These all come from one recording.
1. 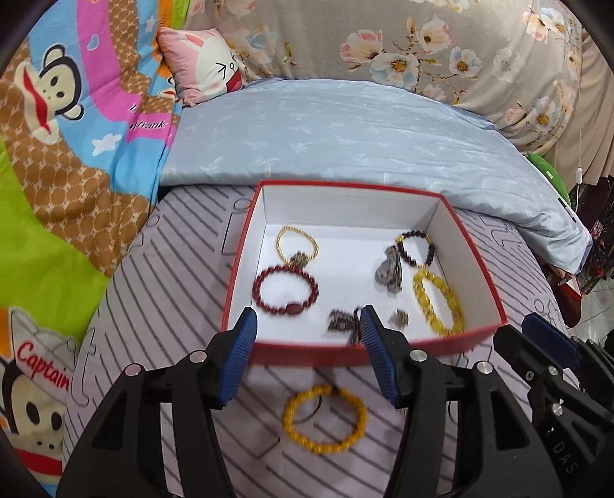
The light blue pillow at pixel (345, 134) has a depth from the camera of 44.1 cm.
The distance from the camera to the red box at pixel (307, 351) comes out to 14.0 cm.
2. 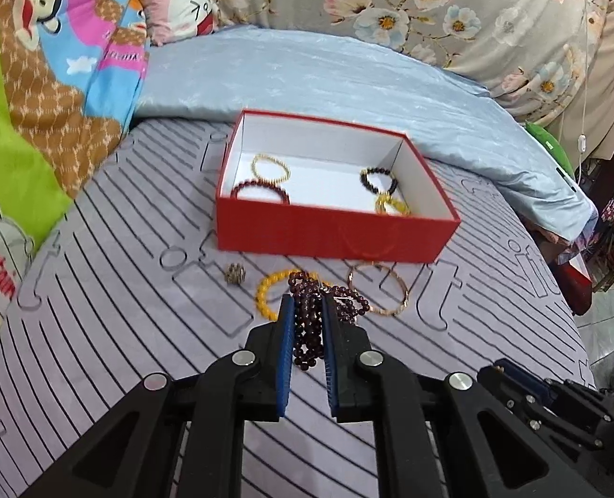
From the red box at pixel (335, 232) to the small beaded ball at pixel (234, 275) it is 9.4 cm.
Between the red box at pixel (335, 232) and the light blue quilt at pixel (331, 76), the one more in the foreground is the red box.
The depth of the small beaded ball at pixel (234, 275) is 24.1 cm.
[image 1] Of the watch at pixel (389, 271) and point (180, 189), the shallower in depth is the watch at pixel (389, 271).
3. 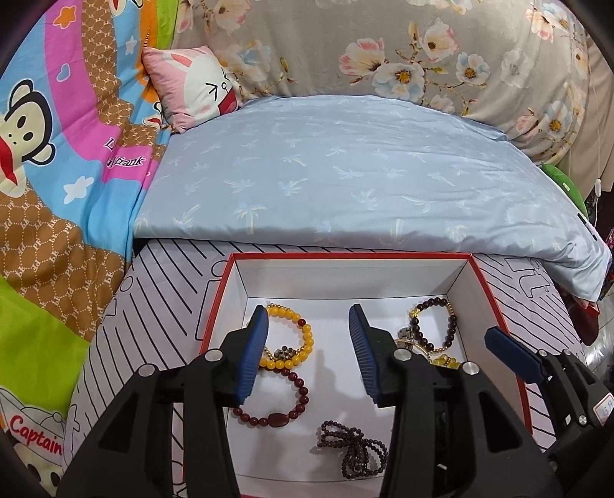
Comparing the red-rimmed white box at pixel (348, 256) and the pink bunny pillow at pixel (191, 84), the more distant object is the pink bunny pillow.
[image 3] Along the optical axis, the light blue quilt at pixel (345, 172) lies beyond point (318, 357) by 17.1 cm.
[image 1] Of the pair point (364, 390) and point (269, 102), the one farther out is point (269, 102).
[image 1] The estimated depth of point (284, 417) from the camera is 15.0 cm.
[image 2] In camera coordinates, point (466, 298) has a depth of 27.7 cm.
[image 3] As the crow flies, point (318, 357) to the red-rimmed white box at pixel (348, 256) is 9.1 cm.
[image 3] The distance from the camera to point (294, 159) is 39.4 cm.
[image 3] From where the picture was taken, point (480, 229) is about 26.4 cm away.
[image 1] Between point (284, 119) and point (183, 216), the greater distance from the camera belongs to point (284, 119).
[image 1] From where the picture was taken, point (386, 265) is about 24.8 cm away.
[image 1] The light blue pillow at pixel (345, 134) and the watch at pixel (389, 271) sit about 32.6 cm from each other.
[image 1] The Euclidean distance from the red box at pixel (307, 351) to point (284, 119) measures 50.4 cm.
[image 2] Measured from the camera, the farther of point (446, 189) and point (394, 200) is point (446, 189).
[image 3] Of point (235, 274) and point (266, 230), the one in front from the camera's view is point (235, 274).
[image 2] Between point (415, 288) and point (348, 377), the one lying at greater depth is point (415, 288).
